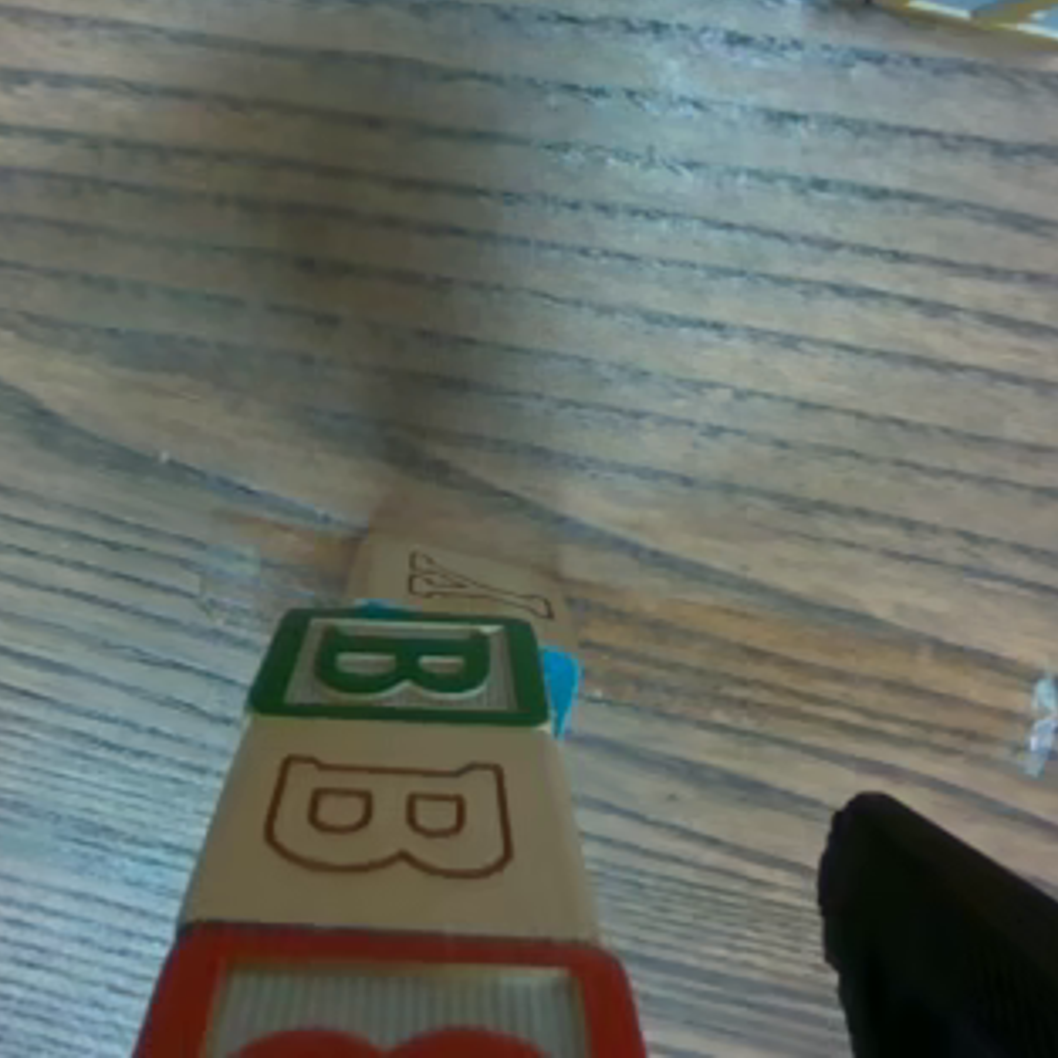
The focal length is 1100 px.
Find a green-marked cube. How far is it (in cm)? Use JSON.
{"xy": [380, 664], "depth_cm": 11.3}
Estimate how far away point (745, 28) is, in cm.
14.6
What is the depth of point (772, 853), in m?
0.172
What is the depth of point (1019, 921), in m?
0.070
